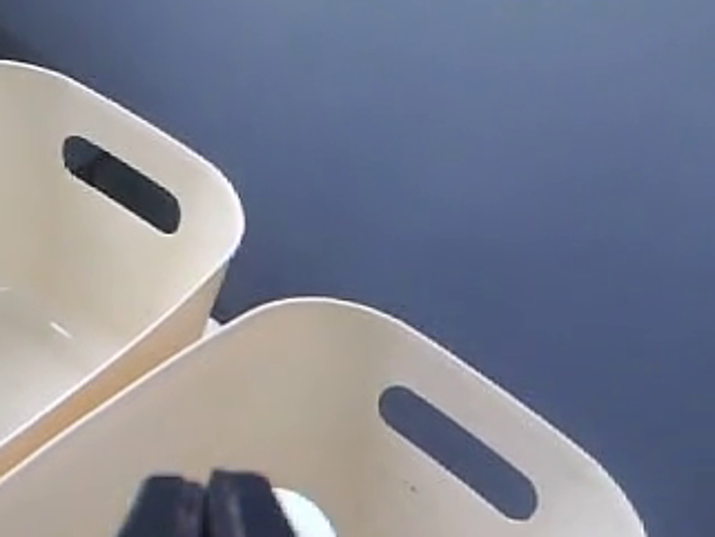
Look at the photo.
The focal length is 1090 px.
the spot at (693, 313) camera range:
78.3 cm
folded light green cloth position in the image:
Not in frame
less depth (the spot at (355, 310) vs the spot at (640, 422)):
The spot at (355, 310)
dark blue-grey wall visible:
Yes
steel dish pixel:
No steel dish visible
